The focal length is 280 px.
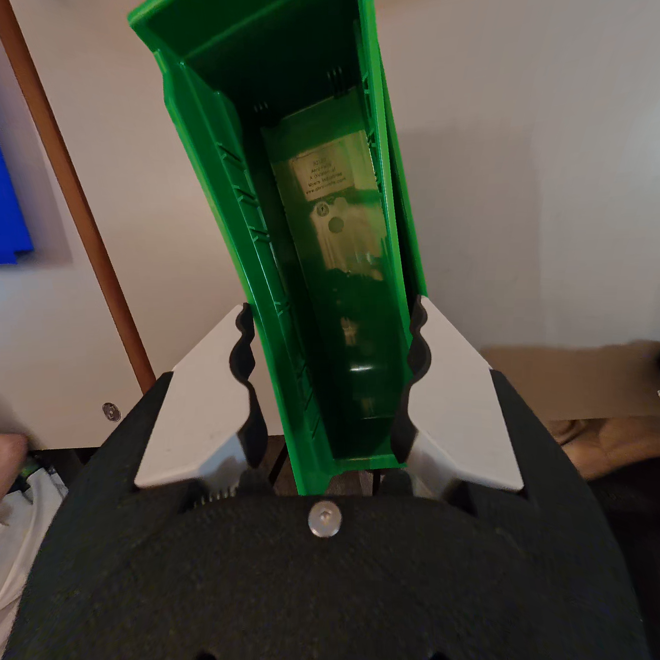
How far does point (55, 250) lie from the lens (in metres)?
0.384

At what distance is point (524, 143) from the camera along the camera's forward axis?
25.6 cm

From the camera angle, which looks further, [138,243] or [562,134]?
[138,243]

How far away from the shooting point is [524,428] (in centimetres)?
7.1

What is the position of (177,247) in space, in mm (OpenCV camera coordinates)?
(-196, -105, 354)

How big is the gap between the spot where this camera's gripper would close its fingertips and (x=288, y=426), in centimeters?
8.0

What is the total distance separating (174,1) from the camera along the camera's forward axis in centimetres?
11.9

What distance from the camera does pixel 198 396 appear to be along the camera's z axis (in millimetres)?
79

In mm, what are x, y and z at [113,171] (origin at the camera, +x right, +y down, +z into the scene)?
(-267, -195, 342)

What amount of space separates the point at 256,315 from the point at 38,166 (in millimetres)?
435

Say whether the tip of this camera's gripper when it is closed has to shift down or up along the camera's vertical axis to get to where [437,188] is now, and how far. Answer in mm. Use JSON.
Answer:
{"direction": "up", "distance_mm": 129}

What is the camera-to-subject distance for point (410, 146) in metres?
0.275

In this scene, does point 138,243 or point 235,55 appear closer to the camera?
point 235,55

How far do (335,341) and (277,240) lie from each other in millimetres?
96

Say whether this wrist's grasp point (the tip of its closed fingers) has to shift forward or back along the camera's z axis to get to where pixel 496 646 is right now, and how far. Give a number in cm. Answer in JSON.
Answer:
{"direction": "back", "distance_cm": 11.5}

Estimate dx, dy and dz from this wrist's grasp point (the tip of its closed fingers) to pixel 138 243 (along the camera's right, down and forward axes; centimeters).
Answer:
(-25.1, -9.8, 21.0)

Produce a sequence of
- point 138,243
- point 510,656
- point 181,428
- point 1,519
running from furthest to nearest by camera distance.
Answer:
point 1,519
point 138,243
point 181,428
point 510,656

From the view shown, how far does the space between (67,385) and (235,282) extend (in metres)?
0.358

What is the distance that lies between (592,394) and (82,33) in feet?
2.254

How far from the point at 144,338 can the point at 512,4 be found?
0.539 m

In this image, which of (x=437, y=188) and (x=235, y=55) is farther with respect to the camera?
(x=437, y=188)

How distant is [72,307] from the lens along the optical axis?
0.407 meters

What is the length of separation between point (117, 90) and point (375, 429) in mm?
461

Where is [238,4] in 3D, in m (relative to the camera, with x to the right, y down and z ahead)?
(-0.041, -0.147, 0.125)

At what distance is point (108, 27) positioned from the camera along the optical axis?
29.8 centimetres

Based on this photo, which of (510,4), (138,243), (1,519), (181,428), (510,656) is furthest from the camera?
(1,519)

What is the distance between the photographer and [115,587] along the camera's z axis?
4.2 centimetres
